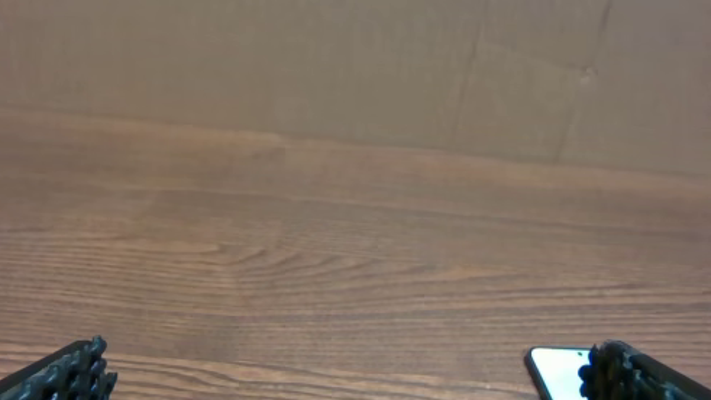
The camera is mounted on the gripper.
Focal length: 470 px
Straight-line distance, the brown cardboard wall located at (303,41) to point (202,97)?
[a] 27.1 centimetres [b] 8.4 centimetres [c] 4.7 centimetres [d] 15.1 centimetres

d

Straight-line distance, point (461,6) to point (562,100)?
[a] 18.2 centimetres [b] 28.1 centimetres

a

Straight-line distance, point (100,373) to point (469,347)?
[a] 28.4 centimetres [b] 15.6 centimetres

a

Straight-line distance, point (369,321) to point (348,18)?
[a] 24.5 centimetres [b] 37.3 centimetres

b

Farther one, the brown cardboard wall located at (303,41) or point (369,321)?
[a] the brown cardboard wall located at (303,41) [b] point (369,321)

a

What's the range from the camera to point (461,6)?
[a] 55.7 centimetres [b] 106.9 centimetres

a

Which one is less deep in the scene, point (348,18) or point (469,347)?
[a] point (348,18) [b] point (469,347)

b

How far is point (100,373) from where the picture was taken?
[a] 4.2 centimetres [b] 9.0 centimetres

b

